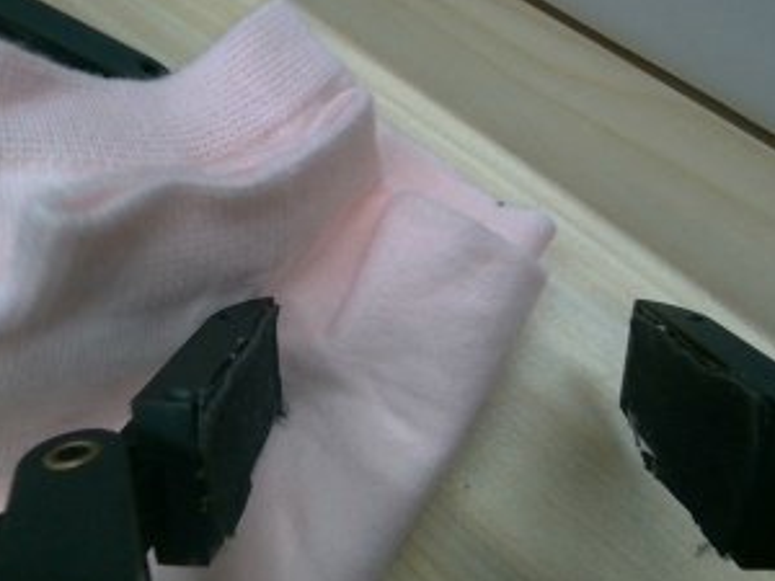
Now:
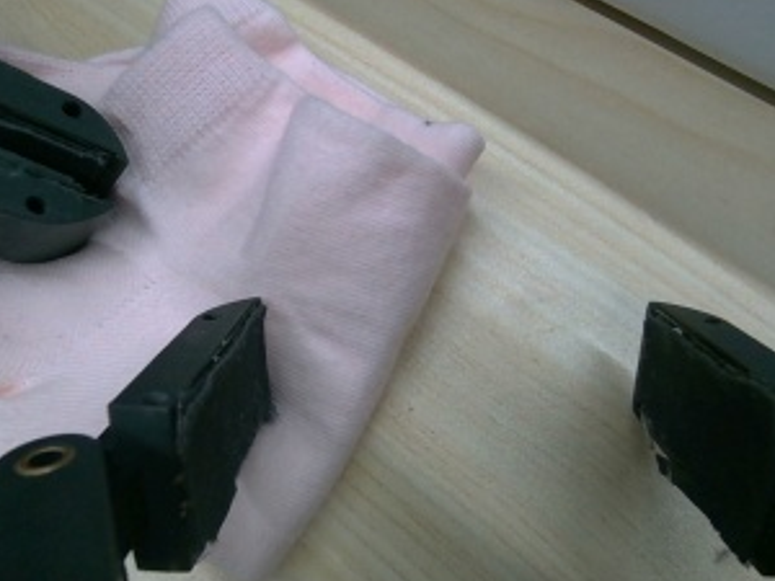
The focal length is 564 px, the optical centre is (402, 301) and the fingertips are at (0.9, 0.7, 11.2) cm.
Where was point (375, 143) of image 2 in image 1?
[463, 230]
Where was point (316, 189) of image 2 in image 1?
[403, 271]
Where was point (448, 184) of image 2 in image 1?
[530, 273]
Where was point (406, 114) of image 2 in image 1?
[478, 191]
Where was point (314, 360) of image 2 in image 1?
[389, 441]
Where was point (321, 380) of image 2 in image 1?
[395, 461]
